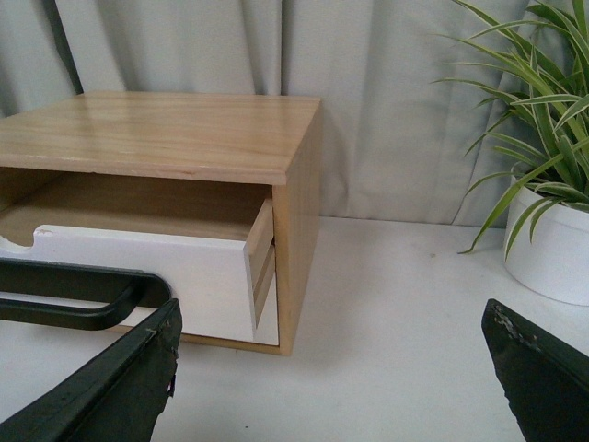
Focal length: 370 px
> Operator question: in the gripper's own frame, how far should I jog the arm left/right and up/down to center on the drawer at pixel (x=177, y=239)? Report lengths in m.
left: 0.078, down: 0.047
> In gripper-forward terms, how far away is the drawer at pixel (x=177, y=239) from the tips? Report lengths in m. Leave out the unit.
0.108
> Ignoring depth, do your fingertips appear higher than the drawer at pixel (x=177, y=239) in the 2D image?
no
